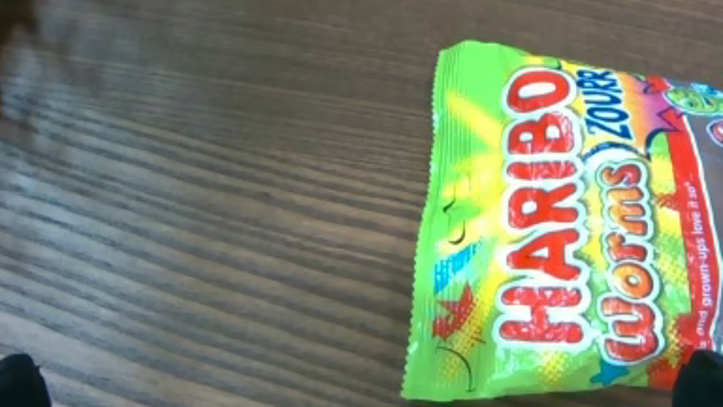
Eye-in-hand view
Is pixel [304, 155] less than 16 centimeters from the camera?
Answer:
no
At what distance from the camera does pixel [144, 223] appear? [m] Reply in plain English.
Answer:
Along the camera's viewing axis, pixel [144, 223] is 0.212 meters out.
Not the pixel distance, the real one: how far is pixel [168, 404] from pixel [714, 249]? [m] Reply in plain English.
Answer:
The vector from pixel [168, 404] to pixel [714, 249] has a length of 0.171 meters.
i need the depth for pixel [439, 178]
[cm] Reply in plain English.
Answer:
Pixel [439, 178] has a depth from the camera of 21.6 centimeters.
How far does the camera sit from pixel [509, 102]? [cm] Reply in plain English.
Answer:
From where the picture was taken, pixel [509, 102] is about 21.9 centimeters away.
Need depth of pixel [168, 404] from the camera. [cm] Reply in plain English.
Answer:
Pixel [168, 404] appears at a camera distance of 18.9 centimeters.
